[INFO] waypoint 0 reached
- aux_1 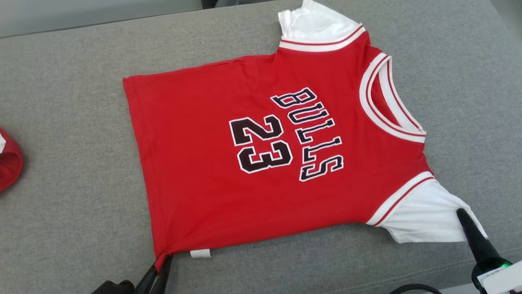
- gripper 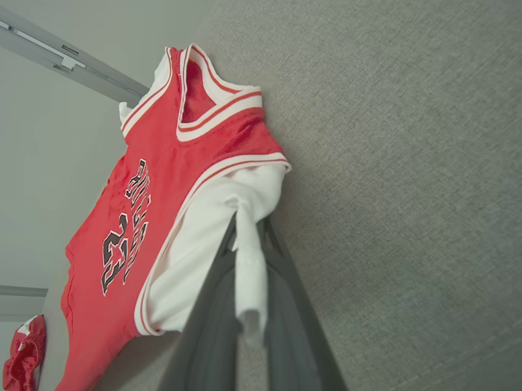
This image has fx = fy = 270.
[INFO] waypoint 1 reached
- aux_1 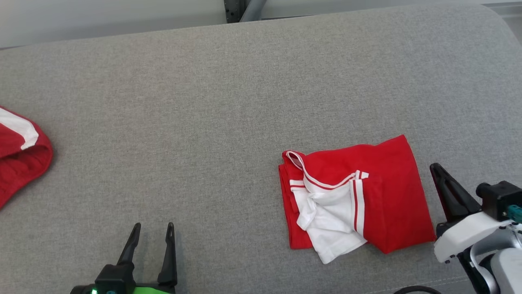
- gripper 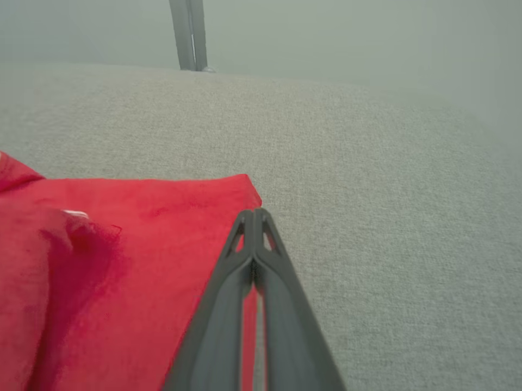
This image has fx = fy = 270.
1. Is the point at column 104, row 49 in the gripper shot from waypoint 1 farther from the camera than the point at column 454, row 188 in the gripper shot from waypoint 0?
Yes.
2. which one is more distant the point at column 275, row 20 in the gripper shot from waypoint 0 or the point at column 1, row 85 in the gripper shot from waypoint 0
The point at column 1, row 85 in the gripper shot from waypoint 0.
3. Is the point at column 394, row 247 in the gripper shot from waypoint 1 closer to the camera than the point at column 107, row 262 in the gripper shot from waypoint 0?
Yes.
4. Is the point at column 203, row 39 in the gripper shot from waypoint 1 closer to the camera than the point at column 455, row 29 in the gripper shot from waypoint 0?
No.
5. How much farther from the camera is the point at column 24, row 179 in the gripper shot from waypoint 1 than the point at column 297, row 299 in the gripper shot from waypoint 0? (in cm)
11.7 centimeters.
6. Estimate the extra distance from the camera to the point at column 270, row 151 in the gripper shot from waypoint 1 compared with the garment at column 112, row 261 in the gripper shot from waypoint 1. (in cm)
About 9.6 centimeters.
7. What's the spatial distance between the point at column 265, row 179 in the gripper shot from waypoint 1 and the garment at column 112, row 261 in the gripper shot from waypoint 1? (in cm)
About 13.2 centimeters.
